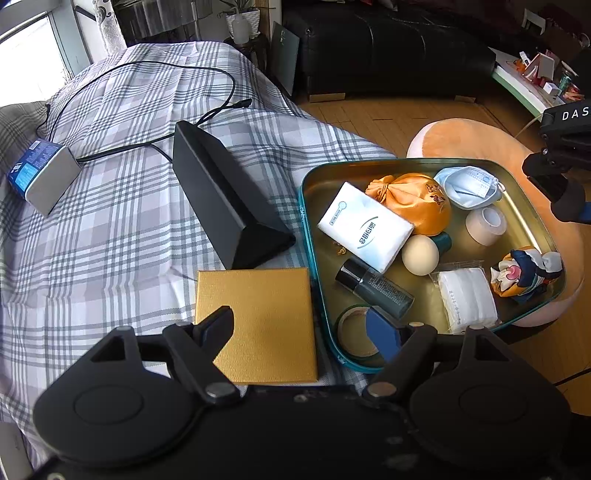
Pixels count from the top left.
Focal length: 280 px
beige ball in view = true
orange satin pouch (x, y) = (417, 203)
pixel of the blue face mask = (469, 185)
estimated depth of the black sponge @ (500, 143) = not in frame
